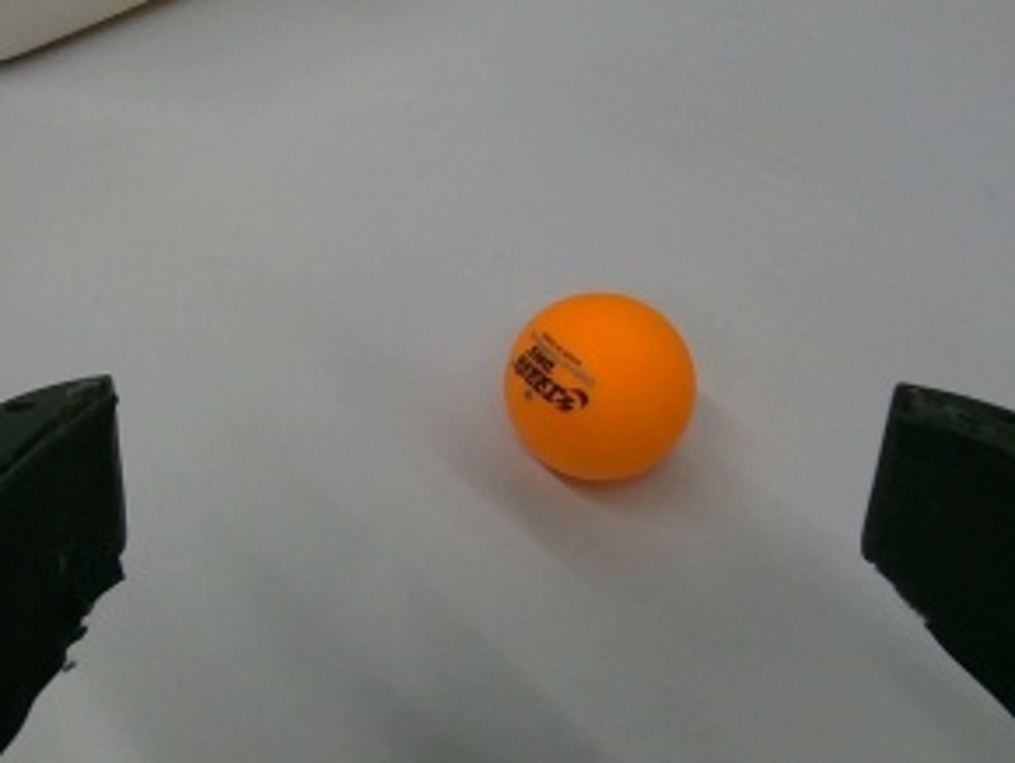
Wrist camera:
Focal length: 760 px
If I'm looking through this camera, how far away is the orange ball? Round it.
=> Looks like 0.15 m.
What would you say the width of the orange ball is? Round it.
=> 0.04 m, roughly.
